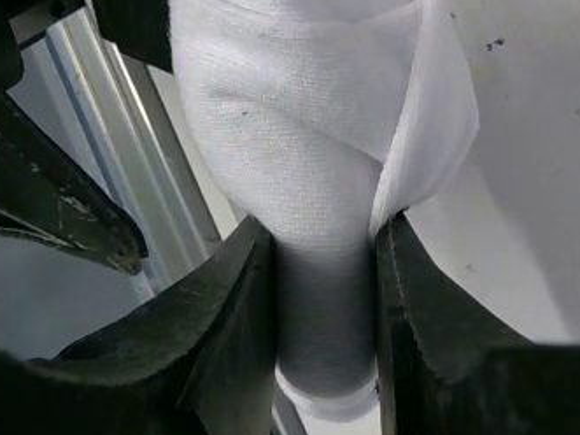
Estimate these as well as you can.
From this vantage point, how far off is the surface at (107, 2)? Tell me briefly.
Somewhere near 20.0 cm.
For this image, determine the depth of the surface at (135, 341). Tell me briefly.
About 8.1 cm.
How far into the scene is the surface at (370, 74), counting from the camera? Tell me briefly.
About 11.2 cm from the camera.
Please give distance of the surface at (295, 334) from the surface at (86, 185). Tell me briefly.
About 5.1 cm apart.
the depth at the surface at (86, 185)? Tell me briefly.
Roughly 14.1 cm from the viewpoint.
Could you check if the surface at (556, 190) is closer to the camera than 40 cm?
yes
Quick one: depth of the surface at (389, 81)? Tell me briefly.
Roughly 11.3 cm.
